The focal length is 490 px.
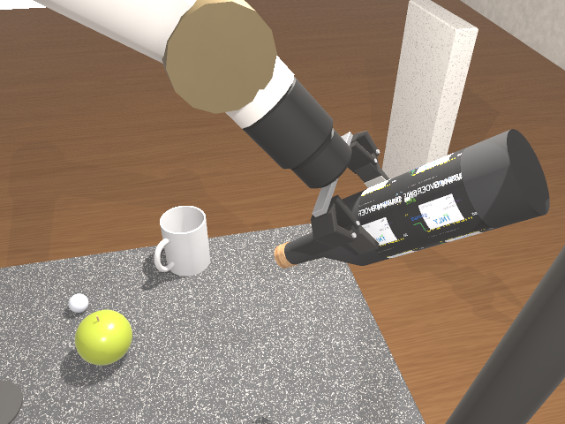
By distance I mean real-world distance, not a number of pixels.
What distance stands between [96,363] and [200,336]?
15.6 cm

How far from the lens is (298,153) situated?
432 mm

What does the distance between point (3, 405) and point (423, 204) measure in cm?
62.7

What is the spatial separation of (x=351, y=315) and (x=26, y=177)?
2.008 m

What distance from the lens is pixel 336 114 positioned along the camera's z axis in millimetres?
2846

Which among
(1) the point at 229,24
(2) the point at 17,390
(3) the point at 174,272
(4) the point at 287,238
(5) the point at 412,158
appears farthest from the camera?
(5) the point at 412,158

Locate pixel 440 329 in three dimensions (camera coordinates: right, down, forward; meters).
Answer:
(0.522, 0.387, 1.632)

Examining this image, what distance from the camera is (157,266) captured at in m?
0.834

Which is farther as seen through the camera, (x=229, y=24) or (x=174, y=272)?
(x=174, y=272)

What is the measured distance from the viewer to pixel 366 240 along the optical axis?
1.530ft

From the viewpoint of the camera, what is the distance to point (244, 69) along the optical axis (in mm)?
388

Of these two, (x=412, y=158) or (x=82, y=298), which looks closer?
(x=82, y=298)

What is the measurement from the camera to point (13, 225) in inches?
79.85

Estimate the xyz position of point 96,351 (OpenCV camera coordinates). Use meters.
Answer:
(-0.261, 0.195, 0.693)

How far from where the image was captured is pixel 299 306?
830 mm

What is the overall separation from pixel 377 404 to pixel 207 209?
153.2 cm

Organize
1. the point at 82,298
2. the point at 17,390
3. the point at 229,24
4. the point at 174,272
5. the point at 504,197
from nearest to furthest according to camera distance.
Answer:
the point at 229,24
the point at 504,197
the point at 17,390
the point at 82,298
the point at 174,272

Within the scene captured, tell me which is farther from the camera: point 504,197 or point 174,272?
point 174,272

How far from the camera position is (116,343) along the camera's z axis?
70.2 cm

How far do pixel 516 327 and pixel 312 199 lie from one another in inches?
73.80

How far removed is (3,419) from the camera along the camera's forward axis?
664 millimetres

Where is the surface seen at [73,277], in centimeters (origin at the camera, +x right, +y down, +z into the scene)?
(-37.2, 11.7, 87.7)

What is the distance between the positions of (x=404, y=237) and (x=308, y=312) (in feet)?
1.295
